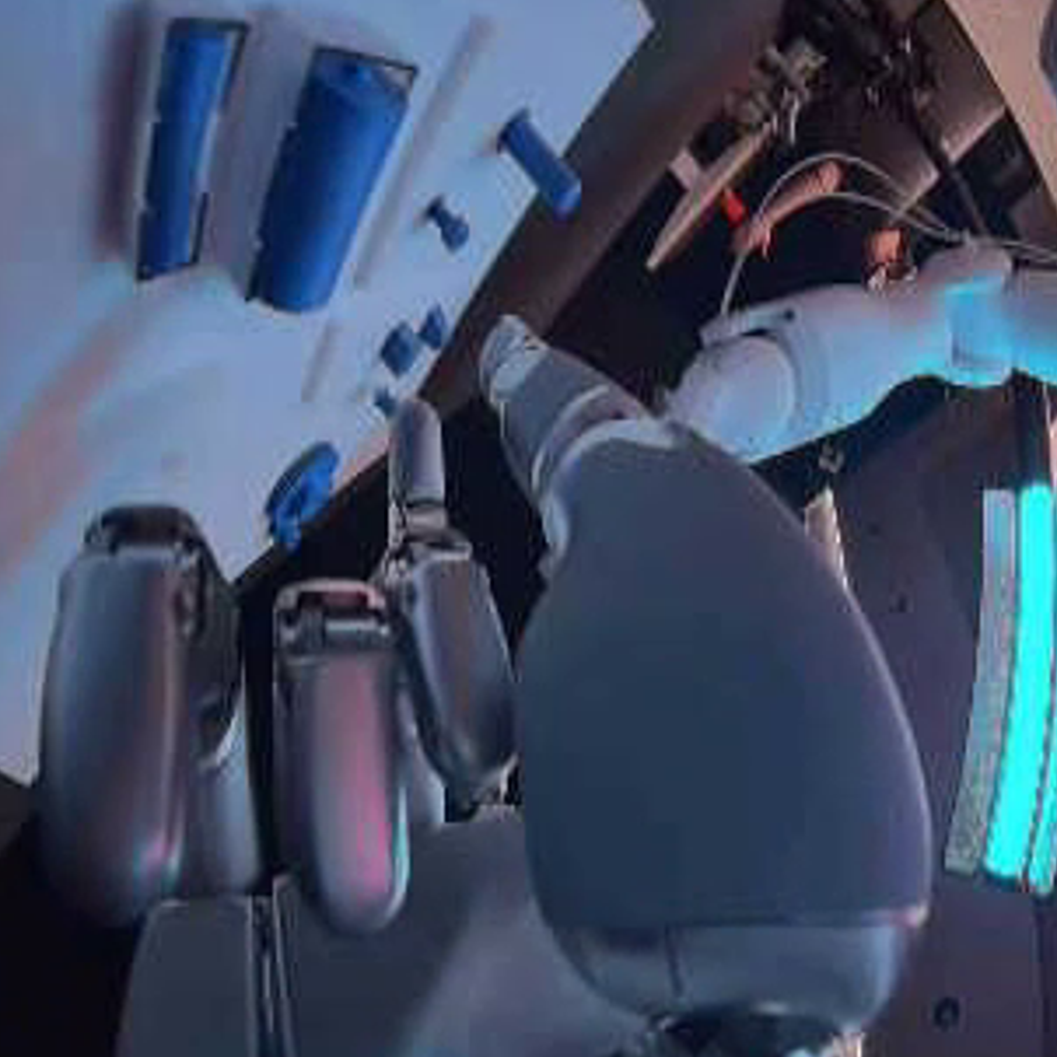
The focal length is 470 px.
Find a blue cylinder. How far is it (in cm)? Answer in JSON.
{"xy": [348, 120], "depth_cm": 9.3}
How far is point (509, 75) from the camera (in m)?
0.166
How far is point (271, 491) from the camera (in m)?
0.292
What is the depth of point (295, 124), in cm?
9.1
